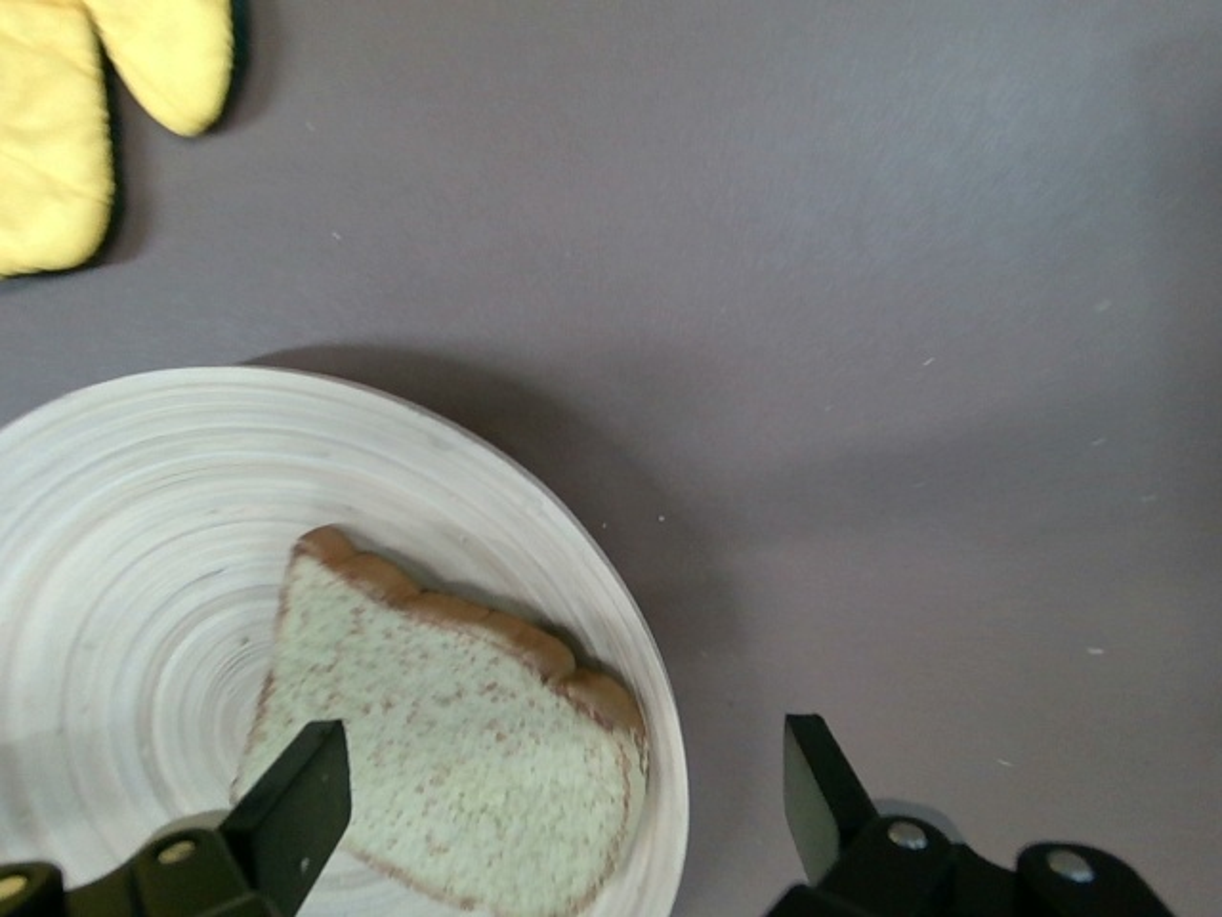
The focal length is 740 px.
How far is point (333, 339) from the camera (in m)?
0.264
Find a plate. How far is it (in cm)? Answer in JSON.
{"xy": [159, 491], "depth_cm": 24.3}
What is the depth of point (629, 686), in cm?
24.3
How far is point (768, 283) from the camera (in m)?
0.251
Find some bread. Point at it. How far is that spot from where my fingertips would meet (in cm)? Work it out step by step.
Where the fingertips would meet: at (567, 730), depth ≈ 16.4 cm
Bread: at (499, 755), depth ≈ 24.7 cm
Forward = object depth - fingertip depth = 24.7 - 16.4 = 8.3 cm
Right of the fingertips ≈ -2.8 cm
Down from the fingertips ≈ 3.9 cm
Distance = √(forward² + right² + down²) = √(8.3² + (-2.8)² + 3.9²) = 9.6 cm
